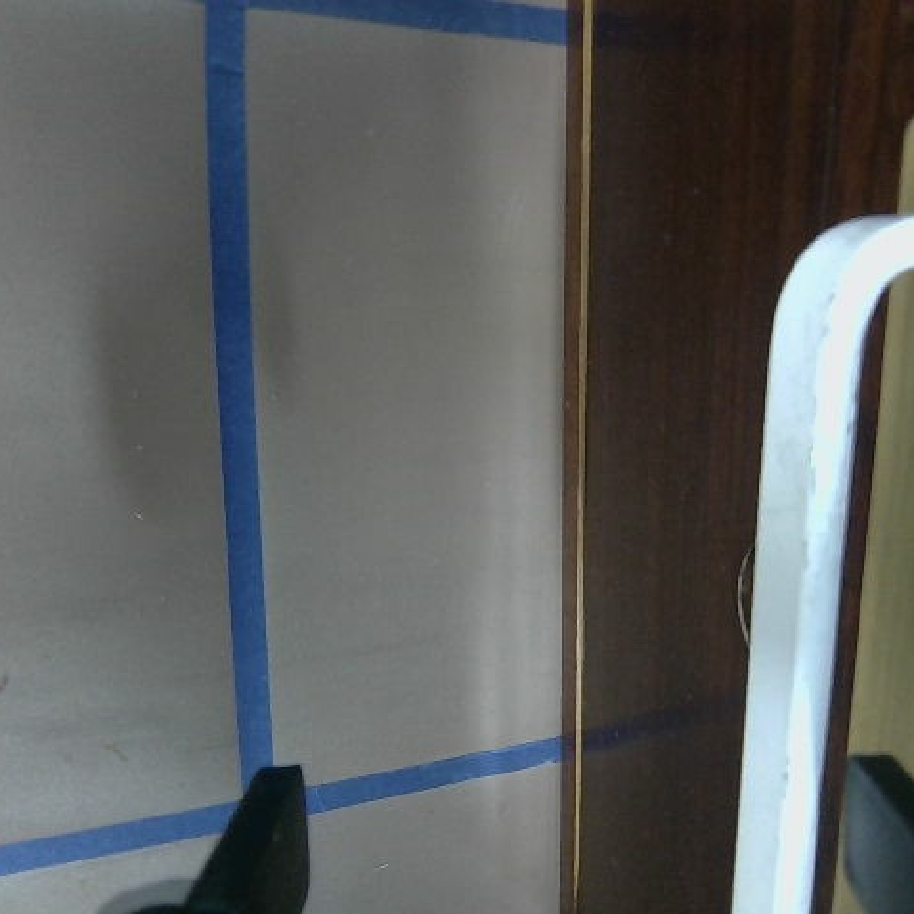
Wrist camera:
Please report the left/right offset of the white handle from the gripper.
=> Right by 3.6 cm
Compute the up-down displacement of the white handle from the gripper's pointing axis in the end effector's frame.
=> Up by 8.7 cm
